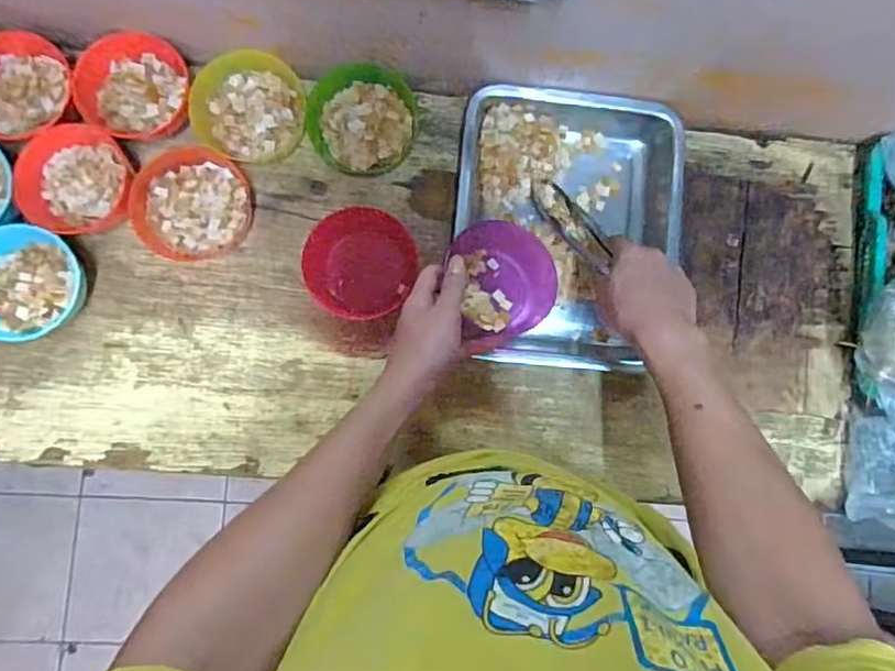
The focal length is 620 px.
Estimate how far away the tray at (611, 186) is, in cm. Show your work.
Edges: (568, 89), (568, 367)
Physical size ≈ 31.0 cm
Apparent size = 367 - 89 = 278 px
Depth = focal length × physical size / apparent size = 620 × 31.0 / 278 = 69.1 cm
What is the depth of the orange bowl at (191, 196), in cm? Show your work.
Edges: (128, 203), (255, 203)
Physical size ≈ 13.5 cm
Apparent size = 255 - 128 = 127 px
Depth = focal length × physical size / apparent size = 620 × 13.5 / 127 = 65.9 cm
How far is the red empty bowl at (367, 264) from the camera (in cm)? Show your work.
Edges: (300, 264), (419, 264)
Physical size ≈ 12.6 cm
Apparent size = 419 - 300 = 119 px
Depth = focal length × physical size / apparent size = 620 × 12.6 / 119 = 65.6 cm
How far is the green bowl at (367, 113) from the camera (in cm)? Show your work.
Edges: (361, 63), (361, 177)
Physical size ≈ 12.6 cm
Apparent size = 177 - 63 = 114 px
Depth = focal length × physical size / apparent size = 620 × 12.6 / 114 = 68.5 cm
